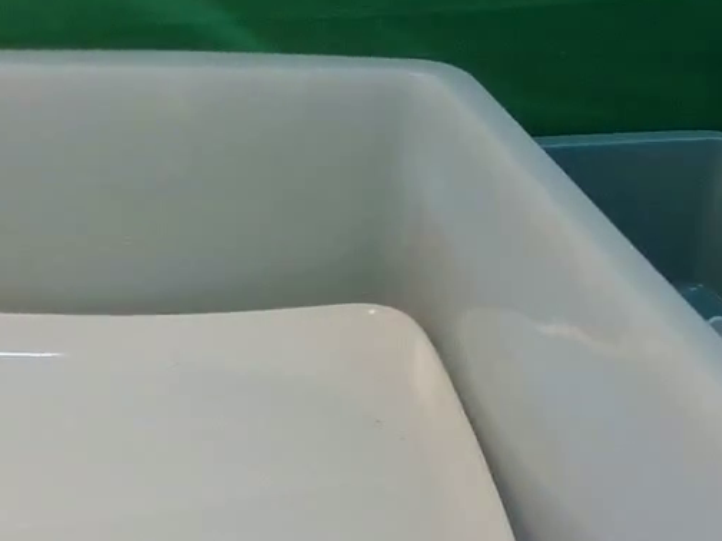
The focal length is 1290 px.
Q1. For this image, determine the depth of the surface at (172, 447). Use metres.
A1. 0.537 meters

Q2. I want to know how far the surface at (149, 191) is from the camera. Use metres.
A2. 0.602 meters

Q3. Can you tell me which is farther away, the surface at (646, 169) or the surface at (545, 324)?
A3. The surface at (646, 169)

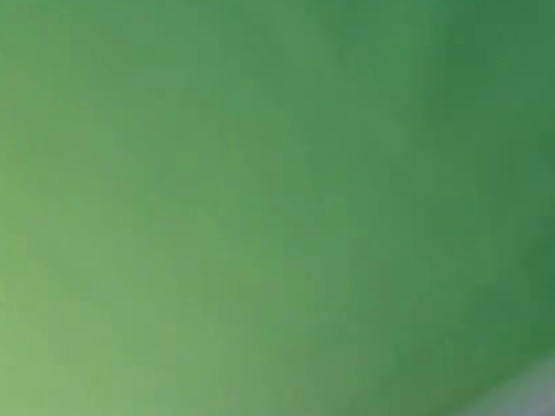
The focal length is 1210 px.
Q4. For this image, determine the depth of the surface at (458, 278). Use metres.
A4. 0.687 meters

Q5. I want to know how far the surface at (395, 110) is from the camera. Use metres.
A5. 0.660 meters

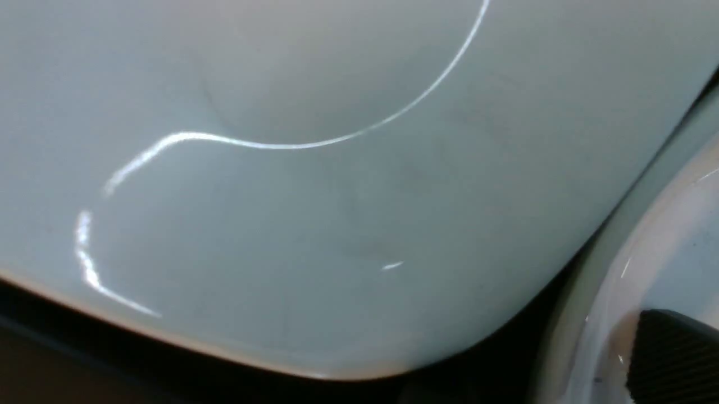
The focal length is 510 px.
Q6. For this image, determine the depth of the surface at (555, 308). Use metres.
A6. 0.091 meters

Q7. I want to know how far the surface at (497, 268) is from the camera. Use metres.
A7. 0.082 meters

